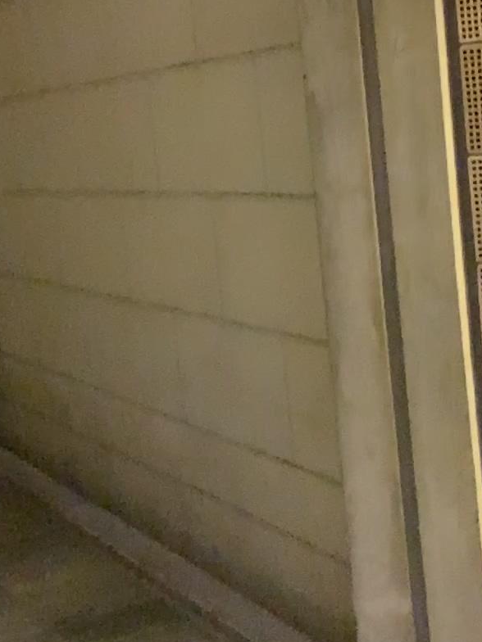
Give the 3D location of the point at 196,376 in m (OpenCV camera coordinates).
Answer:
(-0.15, 0.18, 4.34)

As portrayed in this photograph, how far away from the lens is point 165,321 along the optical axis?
4.49 meters

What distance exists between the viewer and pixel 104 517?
4947 mm

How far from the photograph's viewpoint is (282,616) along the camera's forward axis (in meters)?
3.96

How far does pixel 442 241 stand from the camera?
3.01 m

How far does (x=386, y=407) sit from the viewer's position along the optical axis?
3145 millimetres

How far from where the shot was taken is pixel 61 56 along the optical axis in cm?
496

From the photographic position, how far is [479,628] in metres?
3.15

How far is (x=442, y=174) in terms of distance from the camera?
9.79ft

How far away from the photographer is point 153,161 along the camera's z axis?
4.38 meters
